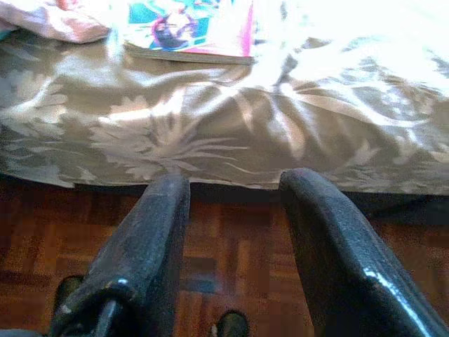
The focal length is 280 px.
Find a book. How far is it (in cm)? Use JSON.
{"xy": [187, 31], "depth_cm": 32.5}
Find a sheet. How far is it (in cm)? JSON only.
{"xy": [342, 98], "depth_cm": 33.3}
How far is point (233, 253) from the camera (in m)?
0.73
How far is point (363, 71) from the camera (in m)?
0.33
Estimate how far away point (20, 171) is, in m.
0.47
